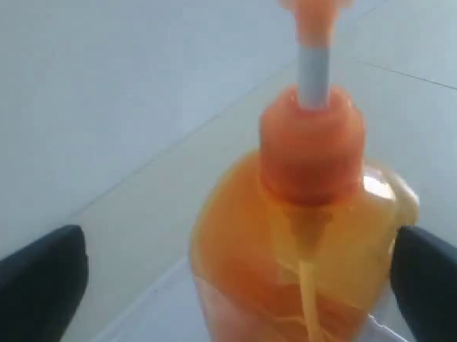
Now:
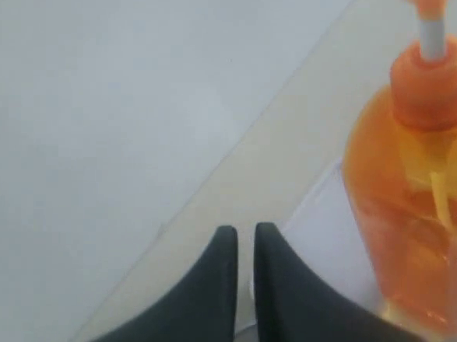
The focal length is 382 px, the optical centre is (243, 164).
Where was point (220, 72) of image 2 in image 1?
[97, 104]
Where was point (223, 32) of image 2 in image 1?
[108, 60]
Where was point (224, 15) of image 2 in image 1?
[113, 41]
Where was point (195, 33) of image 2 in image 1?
[71, 51]
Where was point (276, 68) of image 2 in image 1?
[168, 116]
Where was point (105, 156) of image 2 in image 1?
out of view
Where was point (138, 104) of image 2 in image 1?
out of view
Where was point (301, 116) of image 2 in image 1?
[186, 173]
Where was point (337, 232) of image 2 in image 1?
[195, 318]
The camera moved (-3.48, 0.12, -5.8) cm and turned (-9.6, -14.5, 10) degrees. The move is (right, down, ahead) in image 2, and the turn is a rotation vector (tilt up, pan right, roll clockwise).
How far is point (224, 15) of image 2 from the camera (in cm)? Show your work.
Match in image 1: (113, 41)
Lens distortion: small
Corrected for the turn = (113, 41) rotated by (9.6, 14.5, -10) degrees = (185, -7)
Shift in x = 185 - 224 = -39 px
Pixels from centre = 185 - 243 = -58 px
Depth = (focal length · move right - pixels from centre · move ahead) / shift = (382 · (-3.48) - (-58) · (-5.8)) / (-39) = (-1329.36 - 336.4) / (-39) = -1665.76 / (-39) = 42.7 cm
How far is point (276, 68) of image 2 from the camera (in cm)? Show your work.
Match in image 1: (168, 116)
Lens distortion: small
Corrected for the turn = (168, 116) rotated by (9.6, 14.5, -10) degrees = (252, 56)
Shift in x = 252 - 276 = -24 px
Pixels from centre = 252 - 243 = 9 px
Depth = (focal length · move right - pixels from centre · move ahead) / shift = (382 · (-3.48) - 9 · (-5.8)) / (-24) = (-1329.36 - (-52.2)) / (-24) = -1277.16 / (-24) = 53.2 cm
